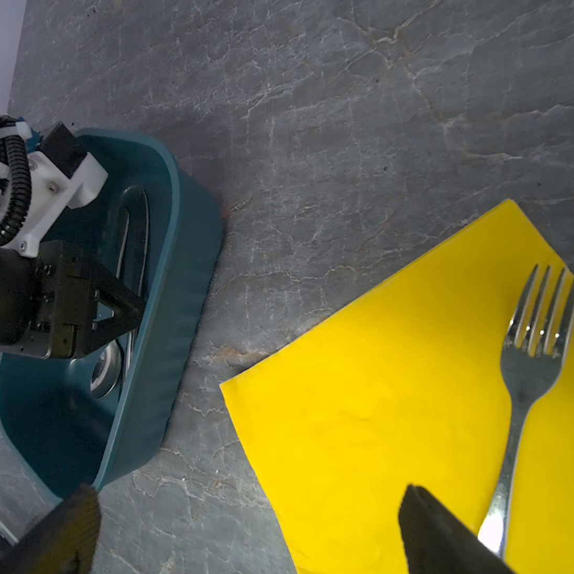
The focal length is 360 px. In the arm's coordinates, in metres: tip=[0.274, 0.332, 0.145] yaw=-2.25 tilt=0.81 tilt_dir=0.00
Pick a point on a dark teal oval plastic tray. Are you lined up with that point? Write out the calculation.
Dark teal oval plastic tray: at (80, 439)
Spot straight below the gripper: (369, 424)
Offset right in the picture ~ -0.246 m
Offset up in the picture ~ -0.031 m
Picture right, in the arm's axes = (cos(yaw), sin(yaw)) = (cos(-2.25), sin(-2.25)) = (-0.628, -0.778)
Picture up, in the arm's axes = (-sin(yaw), cos(yaw)) = (0.778, -0.628)
Move = offset right * picture right + offset up * picture up = -0.246 * (-0.628, -0.778) + (-0.031) * (0.778, -0.628) = (0.130, 0.211) m
New position = tip + move = (0.274, 0.332) + (0.130, 0.211) = (0.404, 0.543) m
Distance to move = sqrt(0.130**2 + 0.211**2) = 0.248 m
Lined up (within 0.02 m)? 0.248 >= 0.02, so no
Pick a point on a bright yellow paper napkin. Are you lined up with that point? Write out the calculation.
Bright yellow paper napkin: at (374, 409)
Spot straight below the gripper: (369, 424)
Offset right in the picture ~ 0.003 m
Offset up in the picture ~ 0.009 m
Picture right, in the arm's axes = (cos(yaw), sin(yaw)) = (cos(-2.25), sin(-2.25)) = (-0.628, -0.778)
Picture up, in the arm's axes = (-sin(yaw), cos(yaw)) = (0.778, -0.628)
Move = offset right * picture right + offset up * picture up = 0.003 * (-0.628, -0.778) + 0.009 * (0.778, -0.628) = (0.005, -0.008) m
New position = tip + move = (0.274, 0.332) + (0.005, -0.008) = (0.279, 0.324) m
Distance to move = sqrt(0.005**2 + (-0.008)**2) = 0.009 m
Lined up (within 0.02 m)? 0.009 < 0.02, so yes
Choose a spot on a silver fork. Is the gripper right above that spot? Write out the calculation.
Silver fork: at (532, 353)
Spot straight below the gripper: (369, 424)
Offset right in the picture ~ 0.077 m
Offset up in the picture ~ 0.037 m
Picture right, in the arm's axes = (cos(yaw), sin(yaw)) = (cos(-2.25), sin(-2.25)) = (-0.628, -0.778)
Picture up, in the arm's axes = (-sin(yaw), cos(yaw)) = (0.778, -0.628)
Move = offset right * picture right + offset up * picture up = 0.077 * (-0.628, -0.778) + 0.037 * (0.778, -0.628) = (-0.020, -0.083) m
New position = tip + move = (0.274, 0.332) + (-0.020, -0.083) = (0.254, 0.249) m
Distance to move = sqrt((-0.020)**2 + (-0.083)**2) = 0.085 m
Lined up (within 0.02 m)? 0.085 >= 0.02, so no
